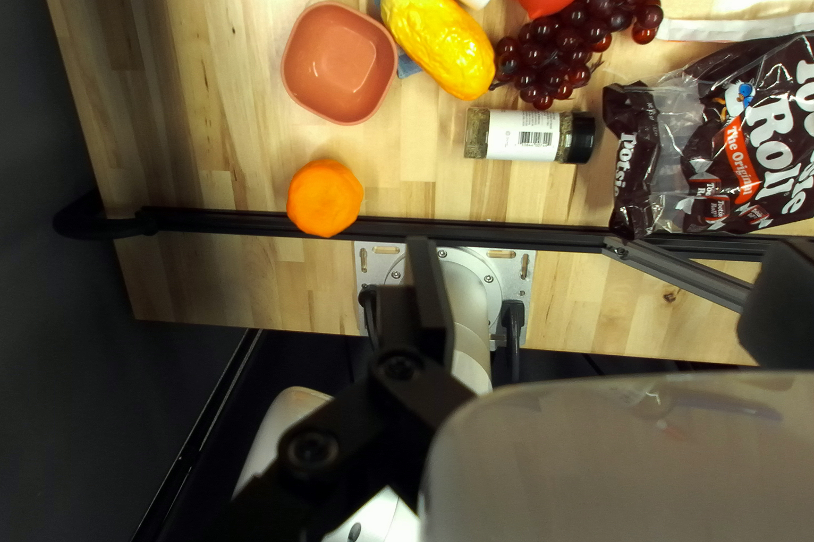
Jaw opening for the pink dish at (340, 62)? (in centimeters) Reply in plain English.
roughly 9 centimeters
